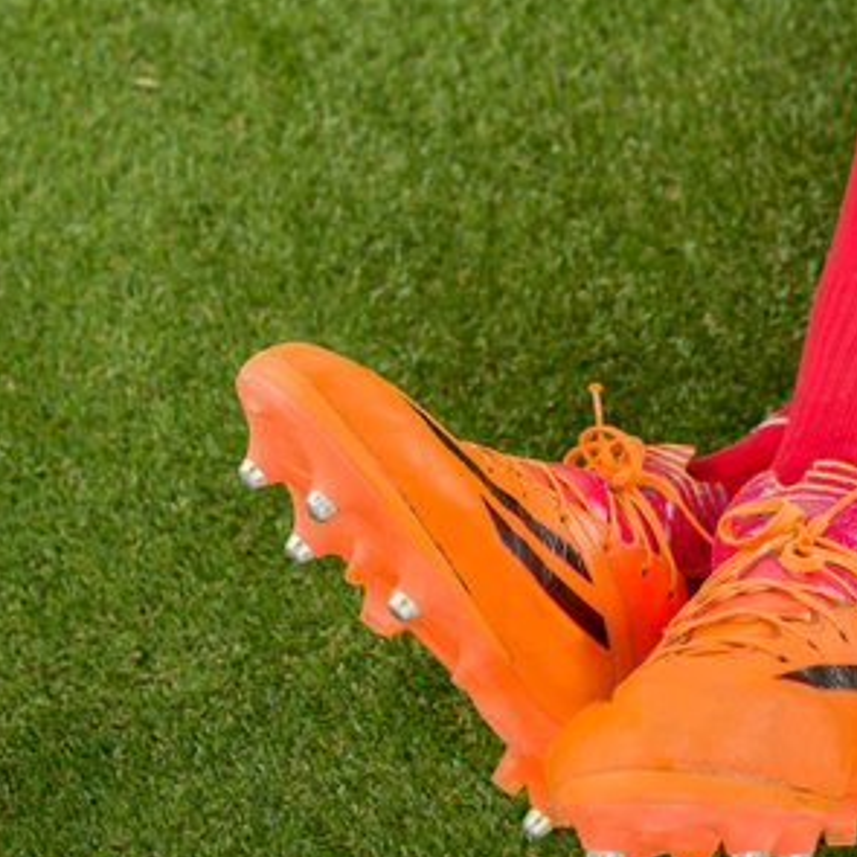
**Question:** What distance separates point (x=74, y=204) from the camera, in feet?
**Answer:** 4.9

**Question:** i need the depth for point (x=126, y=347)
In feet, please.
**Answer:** 4.7

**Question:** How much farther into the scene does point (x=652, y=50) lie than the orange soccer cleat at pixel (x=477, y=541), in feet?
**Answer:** 1.6

